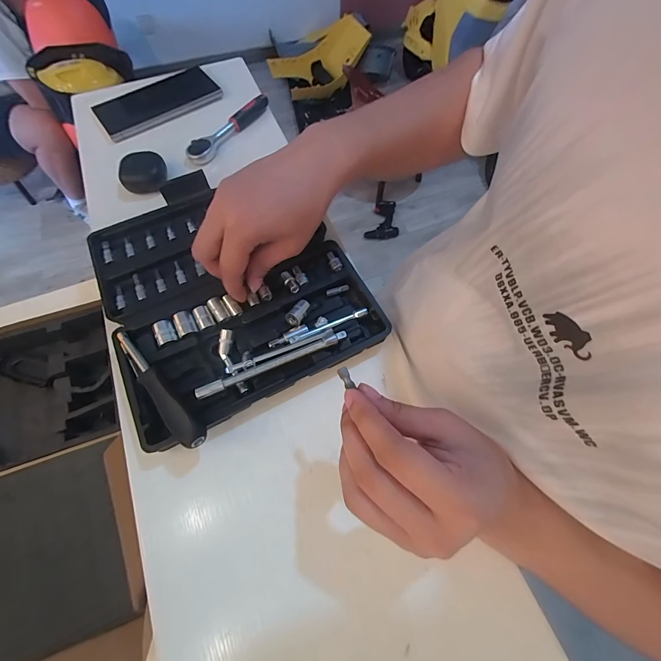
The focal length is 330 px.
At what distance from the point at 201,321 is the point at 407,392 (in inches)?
7.71

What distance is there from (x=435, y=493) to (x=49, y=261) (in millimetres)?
2030

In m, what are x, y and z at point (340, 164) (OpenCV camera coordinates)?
(0.008, -0.130, 0.259)

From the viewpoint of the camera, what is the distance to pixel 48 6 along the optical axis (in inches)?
40.78

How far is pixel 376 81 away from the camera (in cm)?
213.2

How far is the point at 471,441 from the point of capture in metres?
0.197

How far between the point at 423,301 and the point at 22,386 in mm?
719

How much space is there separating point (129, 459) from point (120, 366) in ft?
0.257

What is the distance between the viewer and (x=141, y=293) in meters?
0.320

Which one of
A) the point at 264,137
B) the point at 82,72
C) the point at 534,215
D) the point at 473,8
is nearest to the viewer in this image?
the point at 534,215

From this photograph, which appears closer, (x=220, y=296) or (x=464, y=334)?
(x=464, y=334)

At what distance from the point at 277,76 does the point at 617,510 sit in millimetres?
2624

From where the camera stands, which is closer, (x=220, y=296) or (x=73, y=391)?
(x=220, y=296)

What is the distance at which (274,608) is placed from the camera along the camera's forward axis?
22.8cm

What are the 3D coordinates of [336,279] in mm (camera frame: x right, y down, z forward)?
(6, -50, 323)

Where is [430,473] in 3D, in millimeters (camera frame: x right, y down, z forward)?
(50, 73, 168)

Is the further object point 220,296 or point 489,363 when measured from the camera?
point 220,296

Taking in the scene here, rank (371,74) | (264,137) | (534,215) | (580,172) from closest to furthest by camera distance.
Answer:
(580,172)
(534,215)
(264,137)
(371,74)

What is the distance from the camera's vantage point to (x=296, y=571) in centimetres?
23.7

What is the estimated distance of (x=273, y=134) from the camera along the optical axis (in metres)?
0.464

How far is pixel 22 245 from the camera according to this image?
5.335ft

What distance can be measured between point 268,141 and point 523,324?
0.421 meters

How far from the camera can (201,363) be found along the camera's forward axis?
293 mm
